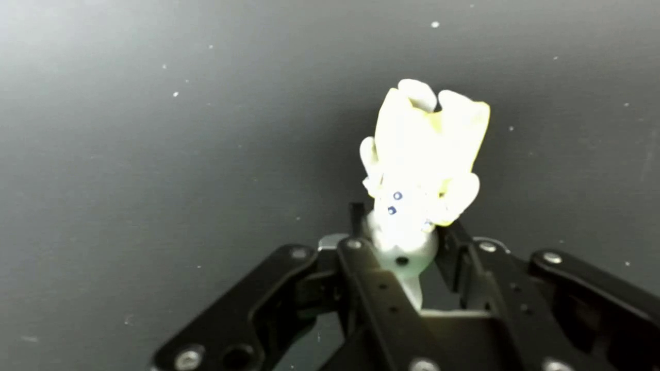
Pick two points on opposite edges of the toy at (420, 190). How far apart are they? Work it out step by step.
Actual size ≈ 4.5 cm
Edge pixels: (362, 161), (463, 211)
Size in pixels = √((463 - 362)² + (211 - 161)²) = 113 px
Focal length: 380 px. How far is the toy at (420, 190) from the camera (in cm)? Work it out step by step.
Depth = focal length × actual size / size in pixels = 380 × 4.5 / 113 = 15.1 cm
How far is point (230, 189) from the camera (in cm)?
19.7
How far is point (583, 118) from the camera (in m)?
0.174
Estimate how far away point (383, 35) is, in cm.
16.5
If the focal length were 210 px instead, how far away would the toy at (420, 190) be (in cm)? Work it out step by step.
Depth = focal length × actual size / size in pixels = 210 × 4.5 / 113 = 8.4 cm
